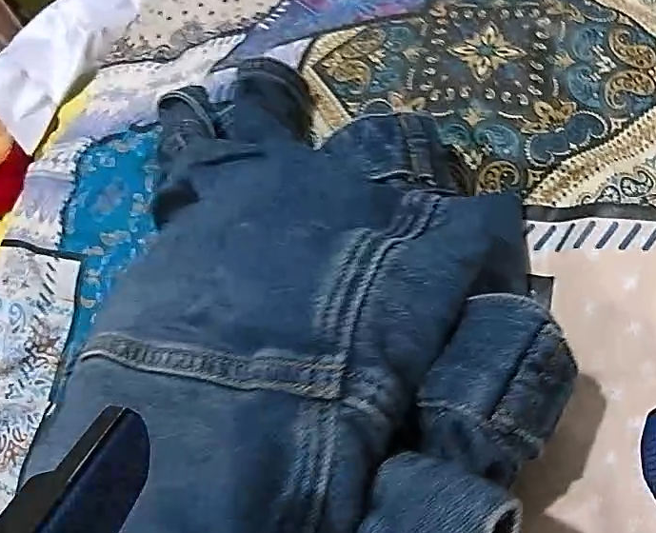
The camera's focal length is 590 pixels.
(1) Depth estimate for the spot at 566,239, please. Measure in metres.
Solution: Around 0.245m.
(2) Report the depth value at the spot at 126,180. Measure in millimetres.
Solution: Around 469mm.
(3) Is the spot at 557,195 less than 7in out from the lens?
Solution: No.
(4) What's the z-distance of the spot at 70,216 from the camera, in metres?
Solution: Around 0.495m.
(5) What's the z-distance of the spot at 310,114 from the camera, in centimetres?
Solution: Around 33.0cm.
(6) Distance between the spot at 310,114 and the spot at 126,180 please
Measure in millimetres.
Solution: Around 213mm.
